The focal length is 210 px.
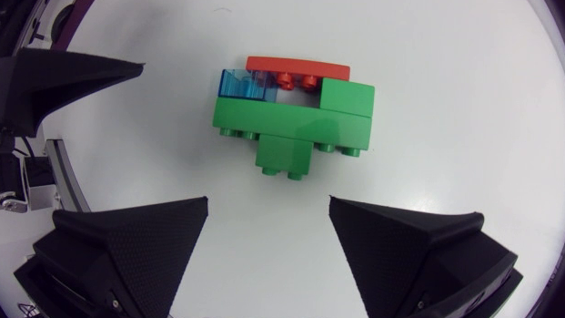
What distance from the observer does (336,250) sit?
146 mm

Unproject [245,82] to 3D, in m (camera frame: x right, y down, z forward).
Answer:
(-0.023, -0.047, 0.121)

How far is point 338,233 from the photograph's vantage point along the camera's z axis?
0.100m

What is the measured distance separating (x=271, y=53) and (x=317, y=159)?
0.088 metres

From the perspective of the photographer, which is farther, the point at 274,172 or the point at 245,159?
the point at 245,159

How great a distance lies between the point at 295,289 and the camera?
153 mm

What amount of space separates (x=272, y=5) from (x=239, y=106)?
103mm

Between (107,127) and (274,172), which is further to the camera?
(107,127)

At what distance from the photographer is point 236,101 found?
0.394 ft

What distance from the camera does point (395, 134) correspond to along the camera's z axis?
135 mm

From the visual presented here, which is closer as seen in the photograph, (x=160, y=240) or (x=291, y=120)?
(x=160, y=240)

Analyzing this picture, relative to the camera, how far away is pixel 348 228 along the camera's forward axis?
9.0 cm

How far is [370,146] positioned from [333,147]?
0.041 metres

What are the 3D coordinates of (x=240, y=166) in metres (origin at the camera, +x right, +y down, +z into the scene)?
(-0.031, 0.006, 0.154)

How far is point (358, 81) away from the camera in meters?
0.136

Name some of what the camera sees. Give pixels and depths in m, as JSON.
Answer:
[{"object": "translucent blue brick", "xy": [244, 86], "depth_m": 0.121}, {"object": "red curved plate", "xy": [297, 65], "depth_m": 0.115}]

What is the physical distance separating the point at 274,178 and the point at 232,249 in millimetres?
72

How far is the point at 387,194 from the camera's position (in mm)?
138
